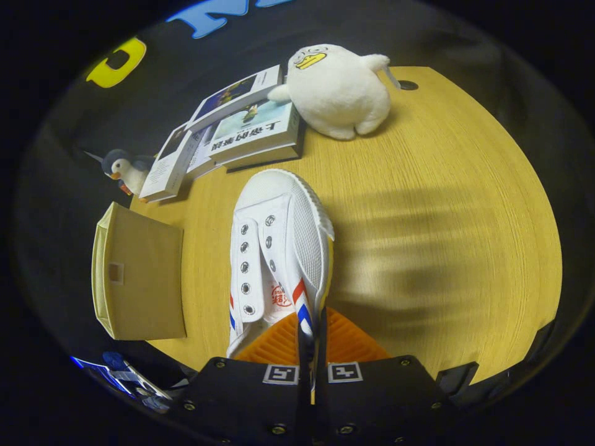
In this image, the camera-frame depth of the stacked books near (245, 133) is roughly thirty-one centimetres.
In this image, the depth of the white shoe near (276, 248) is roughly thirteen centimetres.
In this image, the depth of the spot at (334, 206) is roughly twenty-eight centimetres.
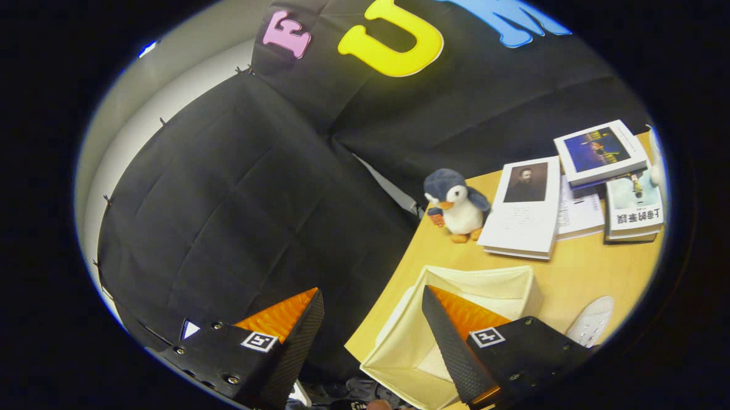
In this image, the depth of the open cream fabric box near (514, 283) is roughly twenty-one centimetres.
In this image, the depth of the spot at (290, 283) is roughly eighty-six centimetres.
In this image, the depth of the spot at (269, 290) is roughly eighty centimetres.
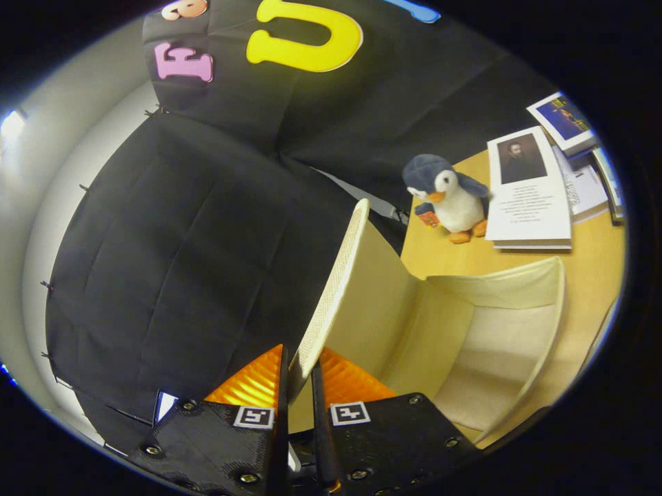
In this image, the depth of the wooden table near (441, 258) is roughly fifty-three centimetres.
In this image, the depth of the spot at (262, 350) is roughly eighty-three centimetres.
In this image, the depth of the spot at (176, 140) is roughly eighty-three centimetres.
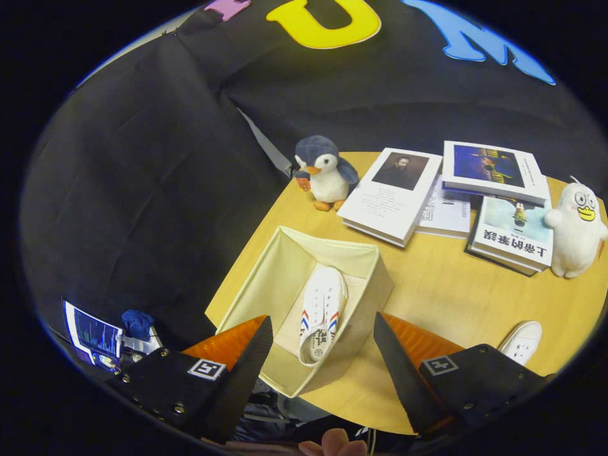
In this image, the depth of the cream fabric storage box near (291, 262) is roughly forty-three centimetres.
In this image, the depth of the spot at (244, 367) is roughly eight centimetres.
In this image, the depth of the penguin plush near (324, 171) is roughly forty-eight centimetres.
